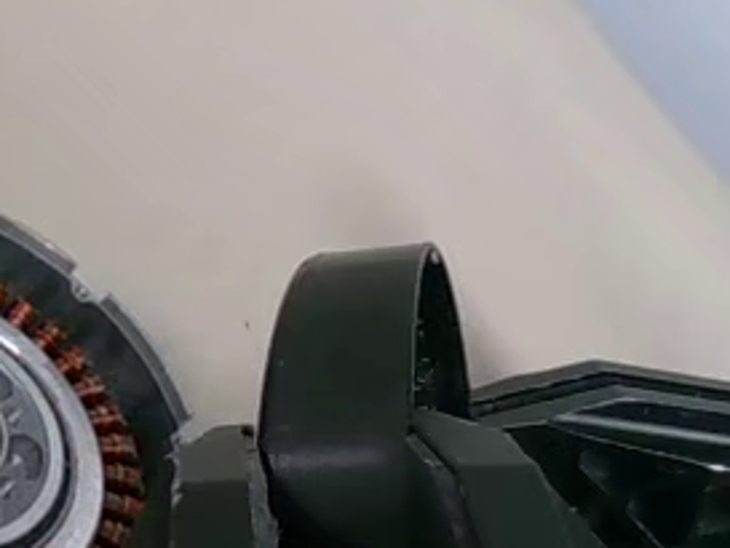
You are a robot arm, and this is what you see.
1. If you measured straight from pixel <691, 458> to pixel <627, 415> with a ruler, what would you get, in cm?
1.0 cm
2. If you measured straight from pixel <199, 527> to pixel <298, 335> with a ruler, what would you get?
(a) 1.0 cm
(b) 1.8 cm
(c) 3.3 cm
c
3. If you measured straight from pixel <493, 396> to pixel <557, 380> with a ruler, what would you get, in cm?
1.1 cm
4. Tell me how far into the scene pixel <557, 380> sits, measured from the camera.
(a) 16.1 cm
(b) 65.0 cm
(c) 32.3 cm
a
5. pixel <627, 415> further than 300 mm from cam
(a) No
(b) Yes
a
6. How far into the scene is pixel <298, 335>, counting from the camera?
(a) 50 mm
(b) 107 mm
b
